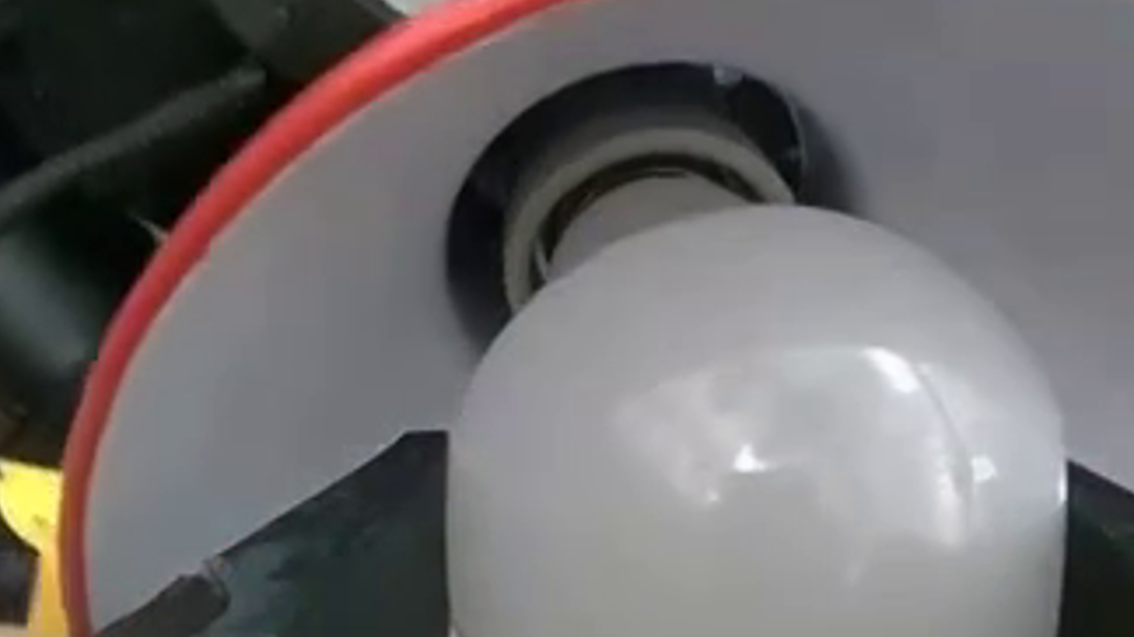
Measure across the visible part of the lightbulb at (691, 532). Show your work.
True size ≈ 4.9 cm
Edges: (449, 532), (1062, 532)
Size in the image = 1062 - 449 = 613 px
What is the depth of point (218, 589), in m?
0.07
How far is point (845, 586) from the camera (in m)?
0.08
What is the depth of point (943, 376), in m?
0.09
